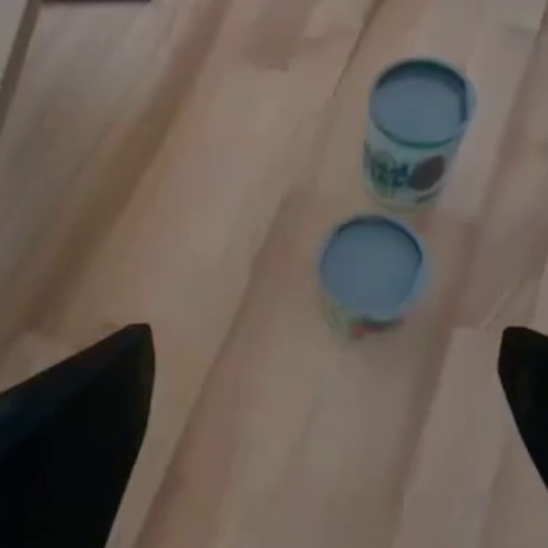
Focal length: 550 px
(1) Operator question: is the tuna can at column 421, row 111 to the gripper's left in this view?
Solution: Nope.
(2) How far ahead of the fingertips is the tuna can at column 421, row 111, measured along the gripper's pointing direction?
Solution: 25.0 cm.
